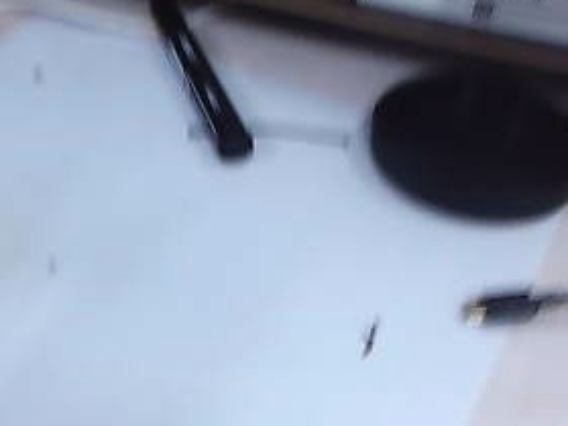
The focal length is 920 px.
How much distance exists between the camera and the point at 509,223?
1.371ft

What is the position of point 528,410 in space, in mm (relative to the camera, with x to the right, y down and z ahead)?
(86, 69, 342)

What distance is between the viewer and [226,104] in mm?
456

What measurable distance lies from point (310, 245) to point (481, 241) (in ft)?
0.25

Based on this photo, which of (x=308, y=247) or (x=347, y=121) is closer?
(x=308, y=247)

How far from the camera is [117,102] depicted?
468 millimetres

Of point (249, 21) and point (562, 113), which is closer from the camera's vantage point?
point (562, 113)

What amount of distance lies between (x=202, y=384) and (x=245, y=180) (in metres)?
0.12

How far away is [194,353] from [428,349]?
0.290 ft

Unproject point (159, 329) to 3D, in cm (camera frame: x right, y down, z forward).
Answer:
(-4.7, 4.4, 35.6)

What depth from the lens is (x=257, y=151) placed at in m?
0.45

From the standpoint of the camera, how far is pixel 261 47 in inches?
20.40

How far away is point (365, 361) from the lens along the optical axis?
13.86 inches

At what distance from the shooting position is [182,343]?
0.35 m

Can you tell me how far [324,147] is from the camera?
0.45 meters

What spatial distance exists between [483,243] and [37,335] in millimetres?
191

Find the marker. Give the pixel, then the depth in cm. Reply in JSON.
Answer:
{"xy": [196, 76], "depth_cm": 47.6}

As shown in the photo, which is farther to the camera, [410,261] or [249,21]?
[249,21]
